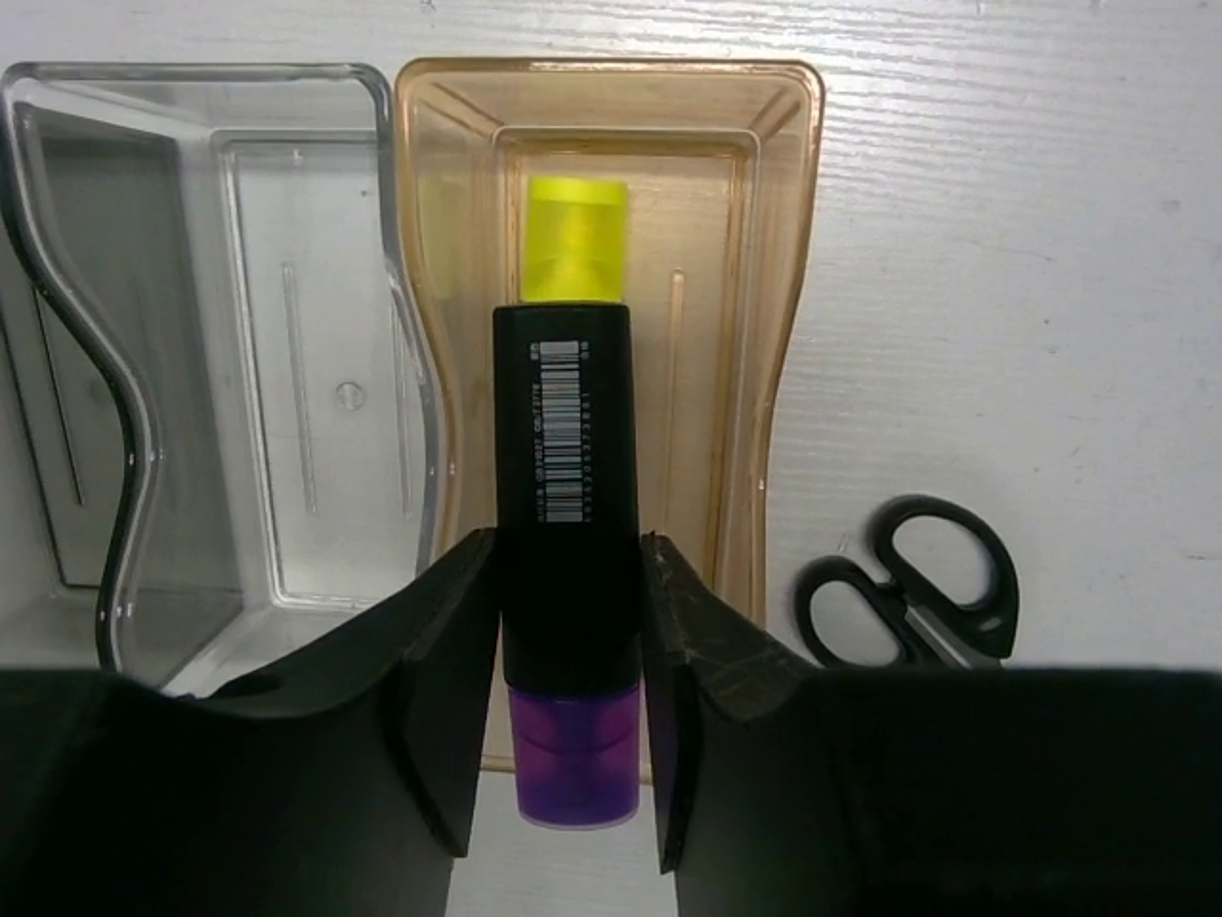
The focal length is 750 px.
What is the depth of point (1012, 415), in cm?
21.2
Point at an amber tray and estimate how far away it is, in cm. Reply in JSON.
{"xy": [745, 287], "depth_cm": 20.8}
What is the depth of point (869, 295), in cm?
20.6
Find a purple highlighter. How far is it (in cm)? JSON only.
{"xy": [566, 554], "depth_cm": 13.7}
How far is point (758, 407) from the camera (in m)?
0.179
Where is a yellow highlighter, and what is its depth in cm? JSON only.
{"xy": [577, 239], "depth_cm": 19.0}
